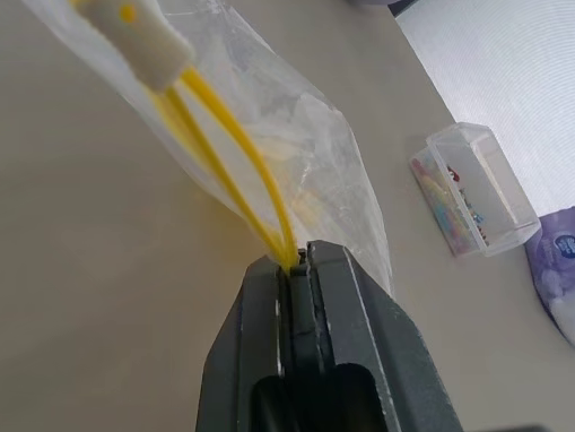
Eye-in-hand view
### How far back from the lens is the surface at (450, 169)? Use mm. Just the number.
424

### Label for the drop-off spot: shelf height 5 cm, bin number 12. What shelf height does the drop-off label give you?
5 cm

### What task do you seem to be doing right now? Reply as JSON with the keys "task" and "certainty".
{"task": "moving a yellow cord-like item with a white end into or out of a clear plastic bag", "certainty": "low"}

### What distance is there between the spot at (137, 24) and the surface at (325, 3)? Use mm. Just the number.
373

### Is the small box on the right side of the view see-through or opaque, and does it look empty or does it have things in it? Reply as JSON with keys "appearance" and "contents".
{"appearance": "see-through", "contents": "has things in it"}

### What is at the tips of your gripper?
Thin yellow strands, like a cord

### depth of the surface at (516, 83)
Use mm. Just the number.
717

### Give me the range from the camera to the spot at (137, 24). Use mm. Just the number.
52

